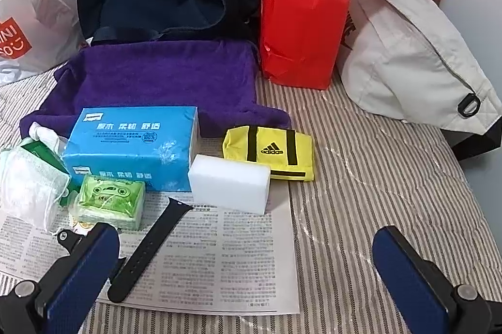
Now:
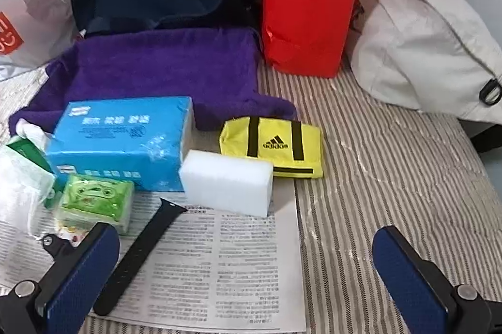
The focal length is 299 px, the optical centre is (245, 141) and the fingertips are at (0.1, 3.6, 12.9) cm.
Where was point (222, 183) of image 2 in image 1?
[226, 185]
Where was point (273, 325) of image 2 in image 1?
[271, 308]
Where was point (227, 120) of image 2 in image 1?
[229, 128]
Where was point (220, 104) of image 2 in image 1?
[222, 113]
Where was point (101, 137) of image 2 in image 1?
[115, 142]
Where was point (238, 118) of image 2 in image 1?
[239, 127]
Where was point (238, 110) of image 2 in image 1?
[238, 119]
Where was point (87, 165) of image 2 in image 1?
[102, 167]
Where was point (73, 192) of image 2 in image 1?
[89, 191]
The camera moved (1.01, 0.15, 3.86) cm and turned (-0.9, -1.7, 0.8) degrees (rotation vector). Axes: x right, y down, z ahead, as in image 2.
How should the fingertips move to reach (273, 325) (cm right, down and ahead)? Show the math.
In image 1: (271, 308)
Lens distortion: too large to triangulate
Depth by eye ≈ 20.6 cm
Right of the camera ≈ 2.3 cm
Down from the camera ≈ 14.7 cm
From the fingertips = (right, down, depth) - fingertips = (2.3, 14.7, 20.6) - (0.1, 3.6, 12.9) = (2.2, 11.1, 7.7) cm
Between the fingers? no
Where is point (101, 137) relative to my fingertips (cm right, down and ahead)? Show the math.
In image 1: (115, 142)
Lens distortion: too large to triangulate
Depth by eye ≈ 27.6 cm
Right of the camera ≈ -14.5 cm
Down from the camera ≈ -0.4 cm
From the fingertips = (right, down, depth) - fingertips = (-14.5, -0.4, 27.6) - (0.1, 3.6, 12.9) = (-14.6, -4.0, 14.7) cm
Between the fingers? no
